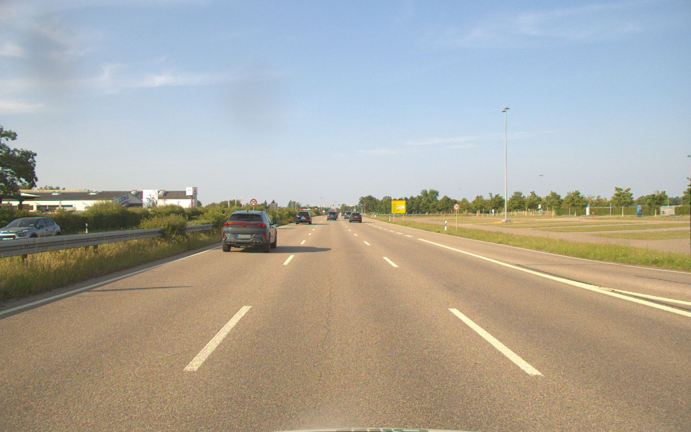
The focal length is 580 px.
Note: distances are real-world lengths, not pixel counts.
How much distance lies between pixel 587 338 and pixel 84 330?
6.44 meters

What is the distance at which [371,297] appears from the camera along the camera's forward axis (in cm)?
1084

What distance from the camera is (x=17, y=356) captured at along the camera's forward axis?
6014 millimetres

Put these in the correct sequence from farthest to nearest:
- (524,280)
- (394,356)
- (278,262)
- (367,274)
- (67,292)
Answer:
1. (278,262)
2. (367,274)
3. (524,280)
4. (67,292)
5. (394,356)

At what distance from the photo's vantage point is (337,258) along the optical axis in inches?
793

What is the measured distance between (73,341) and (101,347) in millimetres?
517

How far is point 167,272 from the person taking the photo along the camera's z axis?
1467 centimetres

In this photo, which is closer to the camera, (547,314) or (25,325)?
(25,325)

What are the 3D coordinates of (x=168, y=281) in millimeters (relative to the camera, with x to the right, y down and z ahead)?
(-4070, 1464, 12938)

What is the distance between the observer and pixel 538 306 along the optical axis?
9829 mm

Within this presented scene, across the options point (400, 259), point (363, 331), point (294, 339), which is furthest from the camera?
point (400, 259)

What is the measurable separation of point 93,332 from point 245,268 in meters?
9.02

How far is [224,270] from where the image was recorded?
15619 millimetres

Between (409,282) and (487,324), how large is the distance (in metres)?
5.23

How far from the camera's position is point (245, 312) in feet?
29.8

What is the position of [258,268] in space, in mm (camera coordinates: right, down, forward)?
(-2594, 1504, 16297)

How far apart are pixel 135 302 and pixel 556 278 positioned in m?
9.99

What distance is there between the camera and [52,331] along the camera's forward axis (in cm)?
743

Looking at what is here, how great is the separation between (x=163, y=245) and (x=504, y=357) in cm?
1709

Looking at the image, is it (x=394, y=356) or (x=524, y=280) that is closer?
(x=394, y=356)

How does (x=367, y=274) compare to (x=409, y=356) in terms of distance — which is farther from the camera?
(x=367, y=274)

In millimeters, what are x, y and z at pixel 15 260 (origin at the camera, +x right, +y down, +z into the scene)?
(-6819, 933, 11816)

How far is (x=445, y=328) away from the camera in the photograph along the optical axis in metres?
7.89
